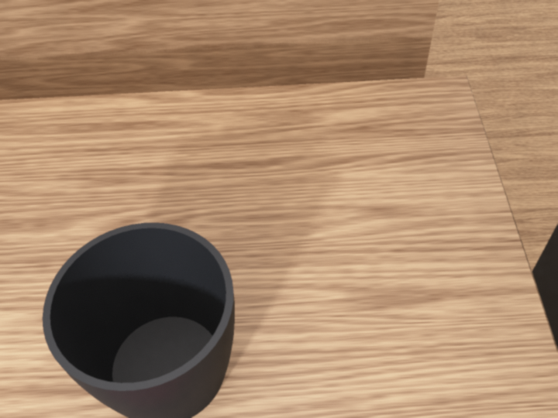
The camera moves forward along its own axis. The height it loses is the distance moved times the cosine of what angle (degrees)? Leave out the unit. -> 37
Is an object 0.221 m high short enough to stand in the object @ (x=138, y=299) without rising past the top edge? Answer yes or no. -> no
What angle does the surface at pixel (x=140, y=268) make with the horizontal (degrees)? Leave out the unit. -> 83
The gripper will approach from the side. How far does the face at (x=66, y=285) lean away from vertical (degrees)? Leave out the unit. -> 2
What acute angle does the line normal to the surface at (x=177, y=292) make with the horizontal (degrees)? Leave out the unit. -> 11
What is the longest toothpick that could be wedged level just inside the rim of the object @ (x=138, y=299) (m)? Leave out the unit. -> 0.115
